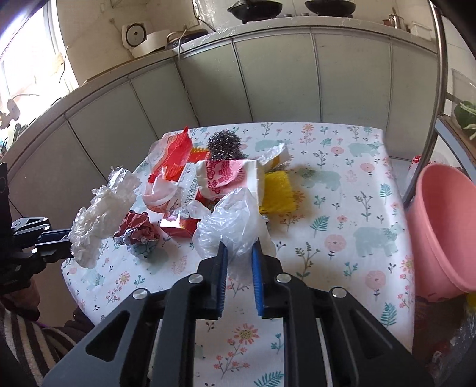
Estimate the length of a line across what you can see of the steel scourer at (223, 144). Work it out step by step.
Actual size: about 4.7 cm
Endpoints: (207, 147), (240, 143)
Size in the image = sqrt((240 - 207)^2 + (147 - 143)^2) = 33 px
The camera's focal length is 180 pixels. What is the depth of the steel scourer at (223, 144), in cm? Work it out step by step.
Distance from the camera = focal length * actual size / size in the image = 180 * 4.7 / 33 = 25.6 cm
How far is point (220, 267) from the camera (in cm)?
9.0
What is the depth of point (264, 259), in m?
0.096
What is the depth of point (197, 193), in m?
0.230
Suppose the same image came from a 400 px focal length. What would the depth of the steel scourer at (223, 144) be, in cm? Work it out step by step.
Distance from the camera = focal length * actual size / size in the image = 400 * 4.7 / 33 = 57.0 cm
